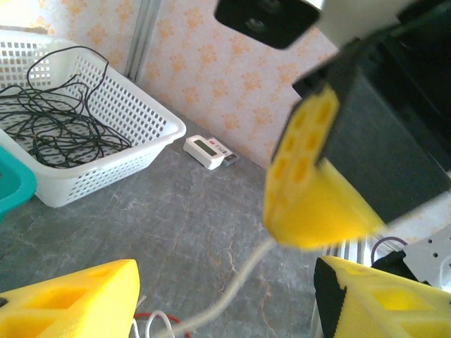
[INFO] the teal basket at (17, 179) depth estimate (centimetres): 27.2
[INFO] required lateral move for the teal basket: left
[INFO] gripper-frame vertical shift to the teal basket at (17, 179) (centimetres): down 5.6
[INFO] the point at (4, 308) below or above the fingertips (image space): below
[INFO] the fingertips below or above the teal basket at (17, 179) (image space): below
